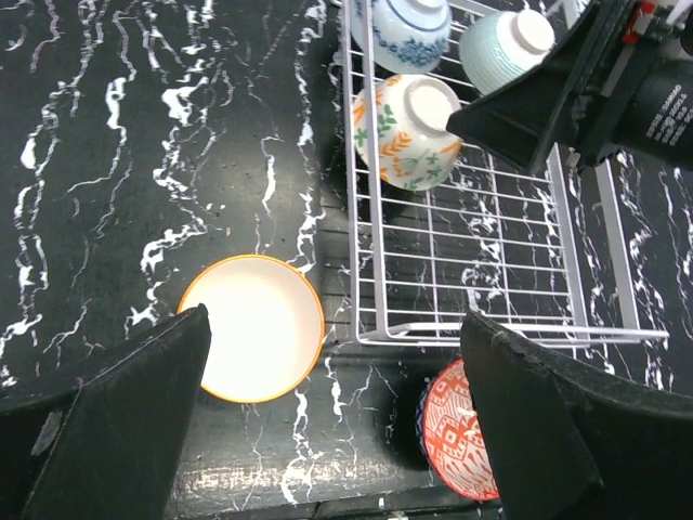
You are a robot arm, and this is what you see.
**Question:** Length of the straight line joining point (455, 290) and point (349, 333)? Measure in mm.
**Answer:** About 132mm

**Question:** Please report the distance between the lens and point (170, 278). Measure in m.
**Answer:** About 0.357m

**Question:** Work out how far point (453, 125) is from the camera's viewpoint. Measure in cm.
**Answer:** About 30.4cm

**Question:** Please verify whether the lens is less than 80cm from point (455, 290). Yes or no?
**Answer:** Yes

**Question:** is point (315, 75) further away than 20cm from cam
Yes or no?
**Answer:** Yes

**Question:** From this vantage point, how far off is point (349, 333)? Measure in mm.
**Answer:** About 402mm

